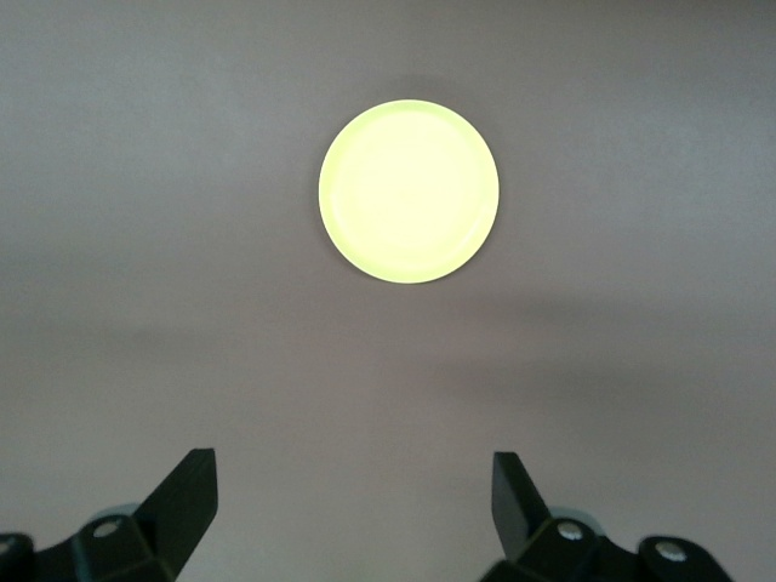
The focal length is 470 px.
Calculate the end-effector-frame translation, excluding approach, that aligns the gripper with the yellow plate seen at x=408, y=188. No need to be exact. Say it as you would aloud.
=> Right three centimetres, up thirteen centimetres
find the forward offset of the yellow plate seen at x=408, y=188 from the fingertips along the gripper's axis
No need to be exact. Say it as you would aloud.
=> Thirty-five centimetres
